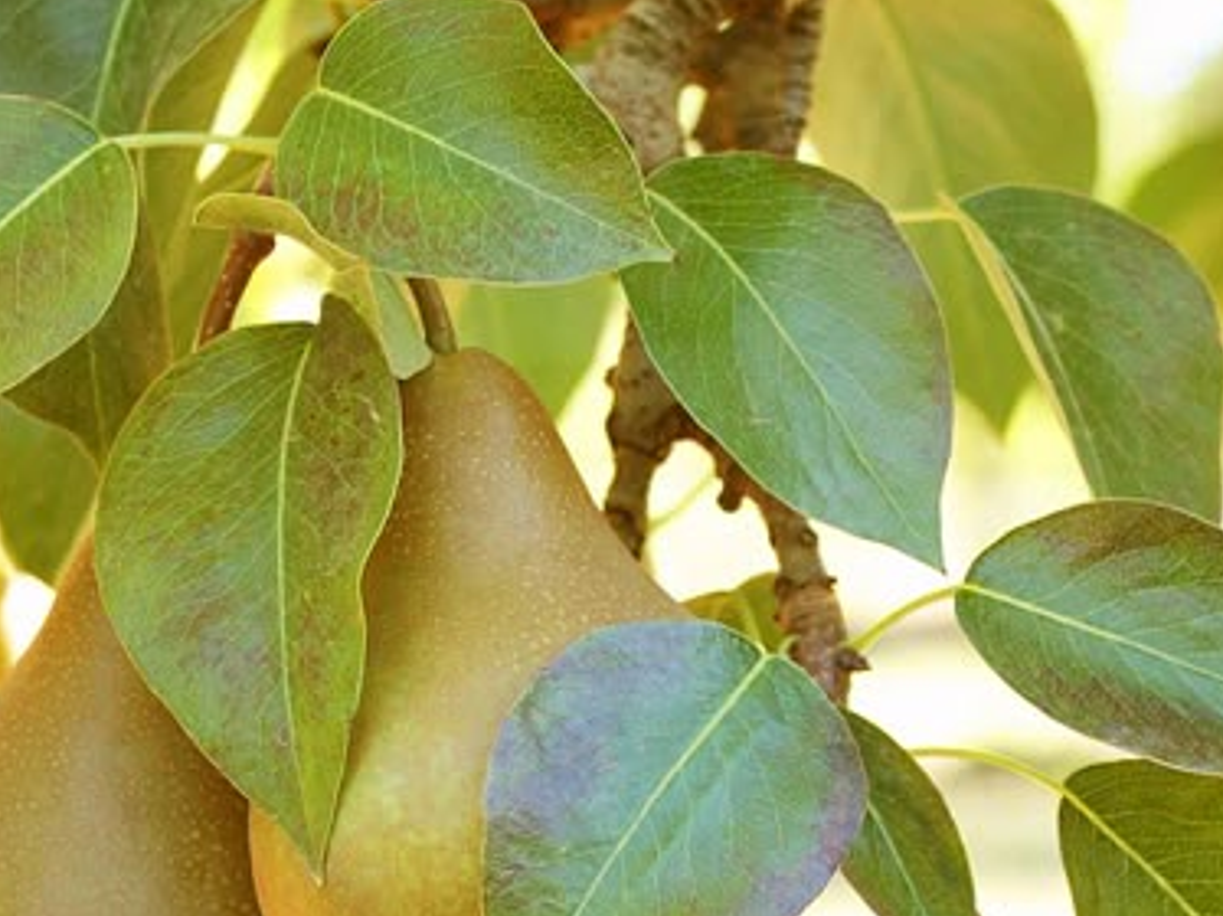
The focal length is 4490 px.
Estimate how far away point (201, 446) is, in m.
0.583
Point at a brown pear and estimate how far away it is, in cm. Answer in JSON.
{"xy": [430, 757], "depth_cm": 56.0}
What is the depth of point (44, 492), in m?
0.741
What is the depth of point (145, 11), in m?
0.658
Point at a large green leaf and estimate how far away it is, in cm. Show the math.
Position in the image: (256, 547)
Edges: (263, 325), (315, 868)
Size in pixels = √((315 − 263)² + (868 − 325)²) = 545 px
Actual size ≈ 7.0 cm
Distance from the camera = focal length × actual size ÷ size in pixels = 4490 × 7.0 ÷ 545 = 57.7 cm
